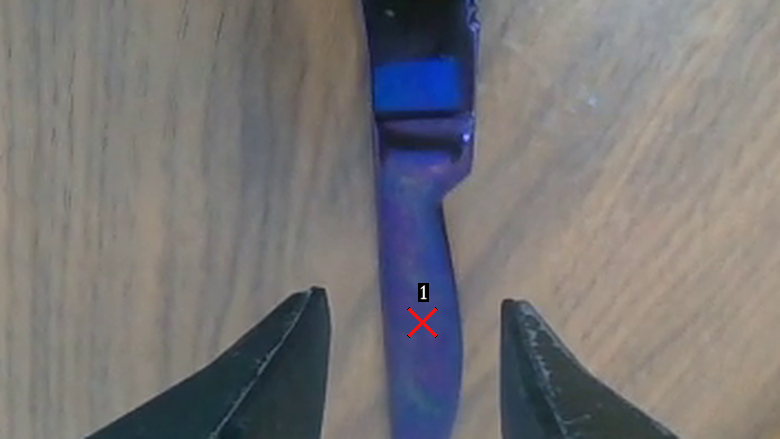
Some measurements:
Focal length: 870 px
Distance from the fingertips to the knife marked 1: 4.0 centimetres.
